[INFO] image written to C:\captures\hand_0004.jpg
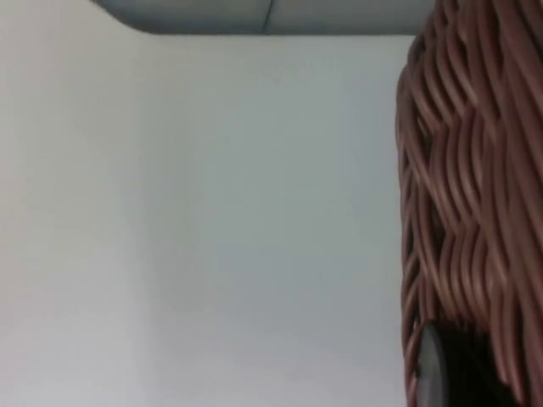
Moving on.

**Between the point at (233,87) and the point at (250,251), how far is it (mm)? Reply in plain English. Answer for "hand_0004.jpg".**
110 mm or so.

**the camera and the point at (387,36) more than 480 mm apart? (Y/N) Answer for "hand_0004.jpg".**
N.

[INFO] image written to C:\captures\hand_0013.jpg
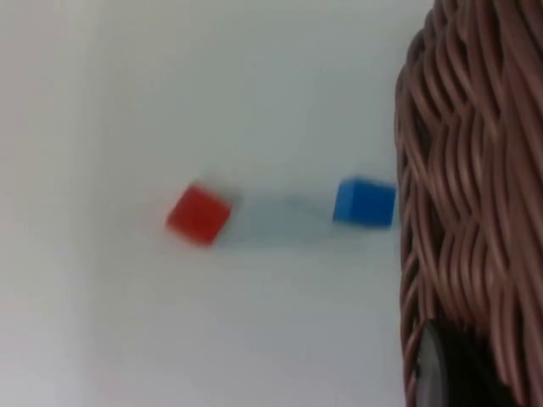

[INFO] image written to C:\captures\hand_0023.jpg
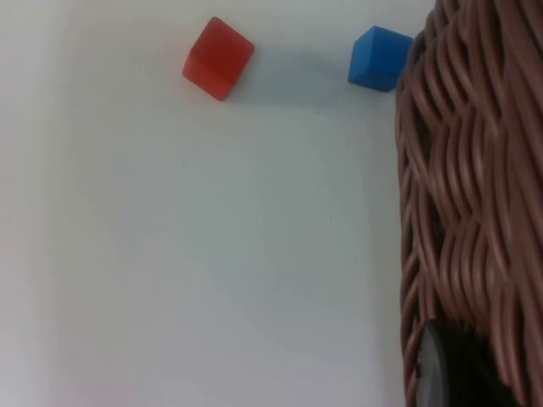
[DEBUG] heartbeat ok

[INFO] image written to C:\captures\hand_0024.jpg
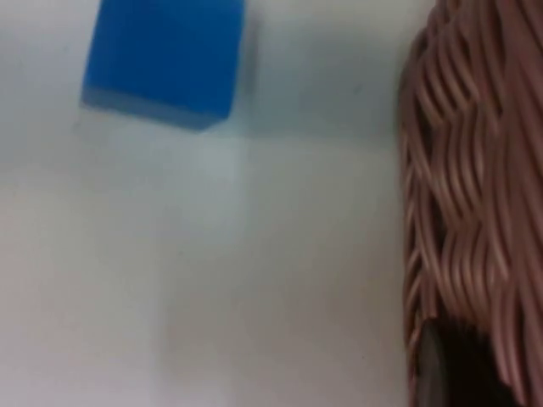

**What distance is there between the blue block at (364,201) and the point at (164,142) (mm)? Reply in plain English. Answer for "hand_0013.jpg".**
approx 130 mm

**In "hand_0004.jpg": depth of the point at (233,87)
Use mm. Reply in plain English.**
348 mm or so.

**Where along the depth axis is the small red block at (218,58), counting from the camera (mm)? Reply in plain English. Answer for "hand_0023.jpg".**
It's roughly 291 mm from the lens.

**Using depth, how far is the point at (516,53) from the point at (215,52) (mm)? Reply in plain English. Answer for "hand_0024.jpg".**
That's roughly 60 mm.

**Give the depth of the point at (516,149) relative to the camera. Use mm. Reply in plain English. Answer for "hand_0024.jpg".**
Estimated at 89 mm.

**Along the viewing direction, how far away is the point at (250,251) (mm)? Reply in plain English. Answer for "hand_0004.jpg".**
The camera is 334 mm from the point at (250,251).

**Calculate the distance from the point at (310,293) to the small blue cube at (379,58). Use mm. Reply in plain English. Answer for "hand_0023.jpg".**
Estimated: 153 mm.

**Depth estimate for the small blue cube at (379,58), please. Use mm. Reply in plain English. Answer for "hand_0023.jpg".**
It's about 327 mm away.

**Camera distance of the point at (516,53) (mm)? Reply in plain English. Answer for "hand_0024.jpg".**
Looks like 90 mm.

